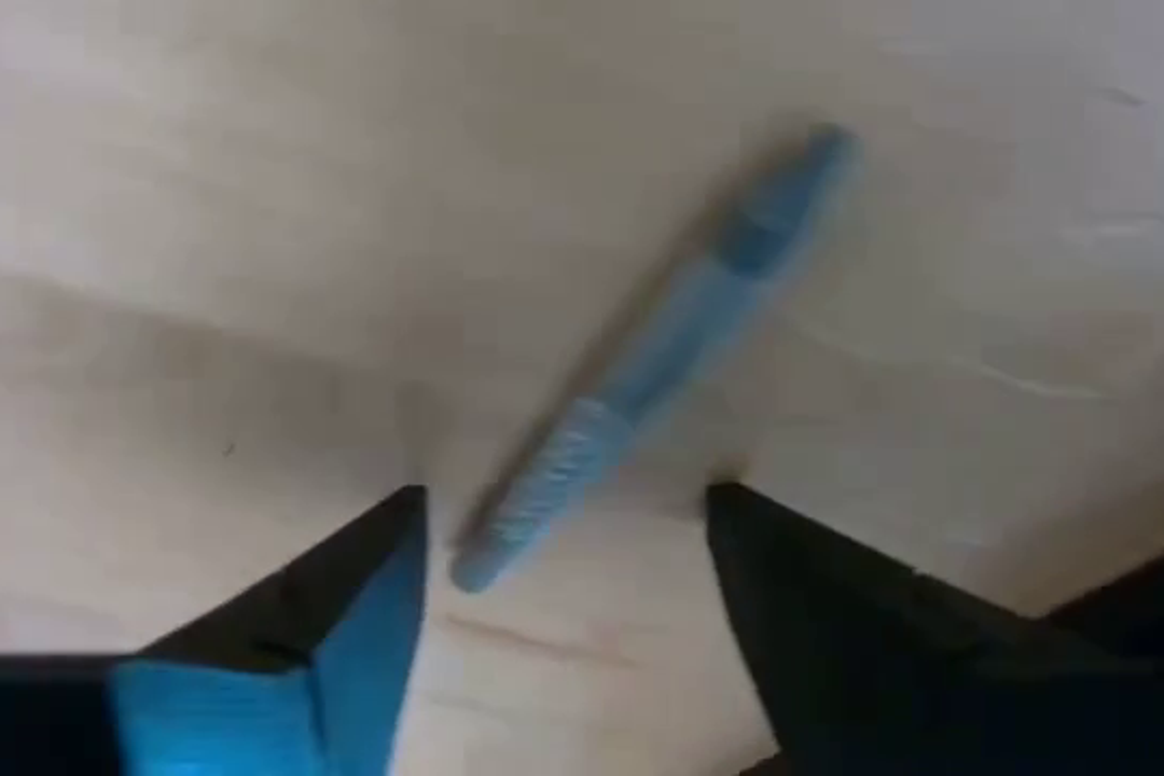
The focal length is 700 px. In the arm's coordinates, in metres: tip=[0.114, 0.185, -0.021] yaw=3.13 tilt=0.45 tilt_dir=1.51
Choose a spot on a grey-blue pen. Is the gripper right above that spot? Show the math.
Grey-blue pen: at (636, 354)
Spot straight below the gripper: (567, 508)
Error right in the image ≈ 0.008 m
Error up in the image ≈ 0.028 m
Image right, in the arm's axes = (cos(yaw), sin(yaw)) = (cos(3.13), sin(3.13)) = (-1.000, 0.012)
Image up, in the arm's axes = (-sin(yaw), cos(yaw)) = (-0.012, -1.000)
Move = error right × image right + error up × image up = 0.008 × (-1.000, 0.012) + 0.028 × (-0.012, -1.000) = (-0.008, -0.028) m
Target = tip + move = (0.114, 0.185) + (-0.008, -0.028) = (0.106, 0.157) m
Length of the move = √((-0.008)² + (-0.028)²) = 0.029 m
Lined up (within 0.02 m)? 0.029 ≥ 0.02, so no
